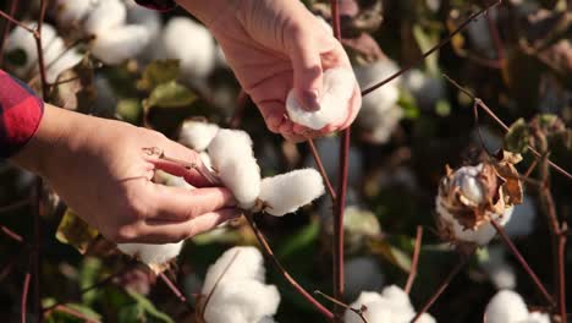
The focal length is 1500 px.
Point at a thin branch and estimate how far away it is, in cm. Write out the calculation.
Location: (282, 269)
Endpoints: (245, 213), (328, 318)
Size in pixels = √((328 - 245)² + (318 - 213)²) = 134 px
Real size ≈ 9.4 cm
Distance from the camera = focal length · real size / size in pixels = 1500 · 9.4 / 134 = 105.2 cm
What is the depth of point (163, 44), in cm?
152.6
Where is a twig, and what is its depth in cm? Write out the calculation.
Location: (522, 262)
Endpoints: (491, 219), (554, 305)
Size in pixels = √((554 - 491)² + (305 - 219)²) = 107 px
Real size ≈ 7.4 cm
Distance from the camera = focal length · real size / size in pixels = 1500 · 7.4 / 107 = 103.7 cm
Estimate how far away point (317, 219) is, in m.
1.42
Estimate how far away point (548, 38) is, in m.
1.43
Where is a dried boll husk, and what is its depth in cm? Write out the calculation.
Location: (478, 200)
Endpoints: (443, 235), (520, 158)
Size in pixels = √((520 - 443)² + (235 - 158)²) = 109 px
Real size ≈ 7.2 cm
Distance from the camera = focal length · real size / size in pixels = 1500 · 7.2 / 109 = 99.1 cm
